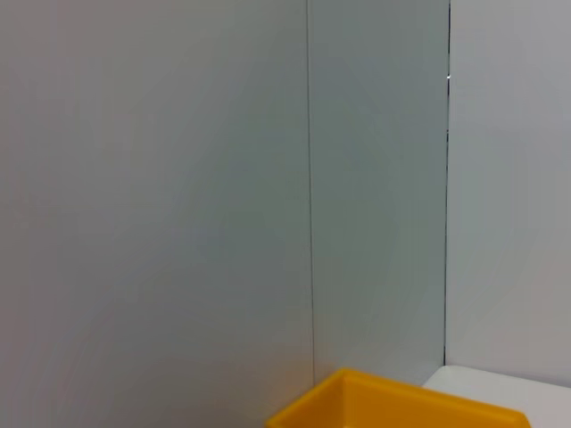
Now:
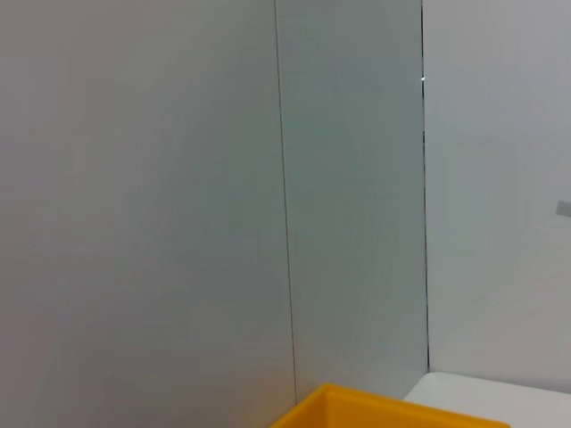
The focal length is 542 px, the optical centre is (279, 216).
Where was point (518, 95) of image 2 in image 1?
[543, 96]
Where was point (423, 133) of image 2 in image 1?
[447, 130]
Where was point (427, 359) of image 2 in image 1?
[444, 352]
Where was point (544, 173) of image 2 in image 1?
[567, 173]
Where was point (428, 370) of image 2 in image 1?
[444, 363]
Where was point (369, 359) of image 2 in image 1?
[386, 349]
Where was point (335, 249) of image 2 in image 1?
[357, 240]
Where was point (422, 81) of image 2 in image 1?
[448, 79]
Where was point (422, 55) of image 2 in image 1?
[449, 54]
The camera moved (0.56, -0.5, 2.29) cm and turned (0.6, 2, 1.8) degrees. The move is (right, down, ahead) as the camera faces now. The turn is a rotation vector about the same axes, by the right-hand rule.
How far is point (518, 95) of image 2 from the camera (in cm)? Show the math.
Match in image 1: (543, 96)
Lens distortion: small
With the camera's turn undone = (543, 96) rotated by (-0.6, -2, -1.8) degrees = (516, 96)
Shift in x = 516 - 518 = -2 px, too small to triangulate
Depth: about 75.9 cm
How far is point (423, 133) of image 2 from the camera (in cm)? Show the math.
Match in image 1: (447, 130)
Lens distortion: small
With the camera's turn undone = (447, 130) rotated by (-0.6, -2, -1.8) degrees = (424, 132)
Shift in x = 424 - 423 = 1 px, too small to triangulate
Depth: about 81.8 cm
